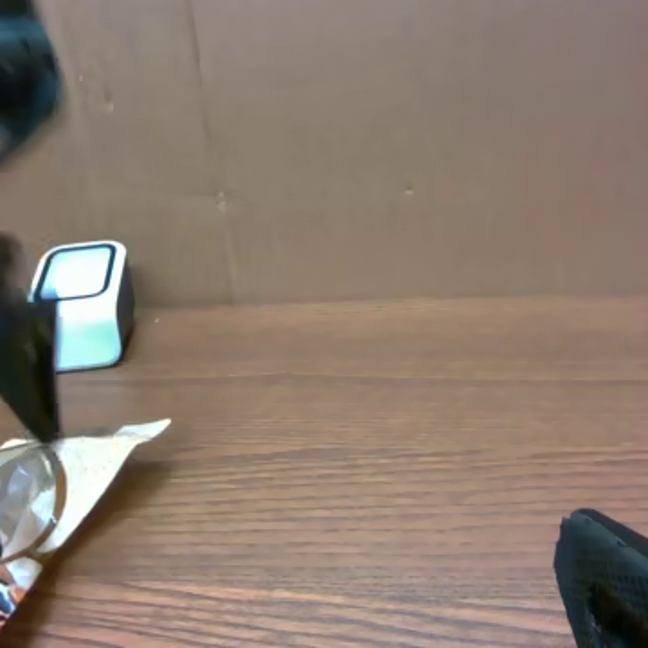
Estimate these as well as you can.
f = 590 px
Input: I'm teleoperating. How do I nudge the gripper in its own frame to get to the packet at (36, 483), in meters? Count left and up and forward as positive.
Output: [0.142, -0.153, 0.194]
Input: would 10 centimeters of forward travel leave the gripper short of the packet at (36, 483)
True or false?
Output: true
